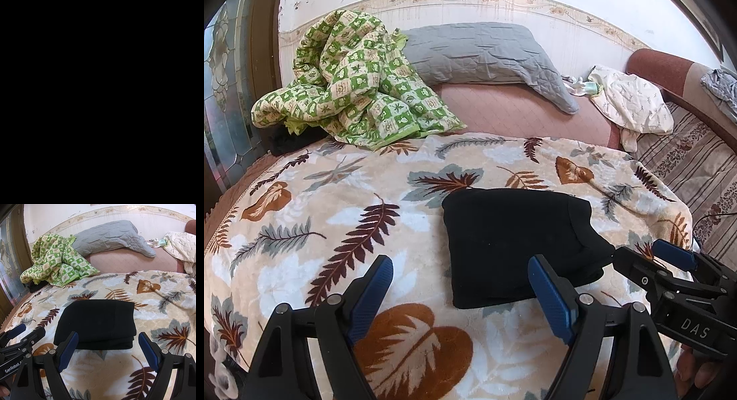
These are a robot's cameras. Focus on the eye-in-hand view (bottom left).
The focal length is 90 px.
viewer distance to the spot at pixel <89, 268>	55.3 centimetres
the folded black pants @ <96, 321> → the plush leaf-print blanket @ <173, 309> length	26.5 centimetres
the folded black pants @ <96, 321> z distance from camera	23.0 centimetres
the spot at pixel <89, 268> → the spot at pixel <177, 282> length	52.9 centimetres
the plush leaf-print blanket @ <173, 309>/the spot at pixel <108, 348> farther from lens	the plush leaf-print blanket @ <173, 309>
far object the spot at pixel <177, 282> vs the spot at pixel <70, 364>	the spot at pixel <177, 282>
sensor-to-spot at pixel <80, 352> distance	21.1 centimetres
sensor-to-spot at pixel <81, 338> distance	20.0 centimetres
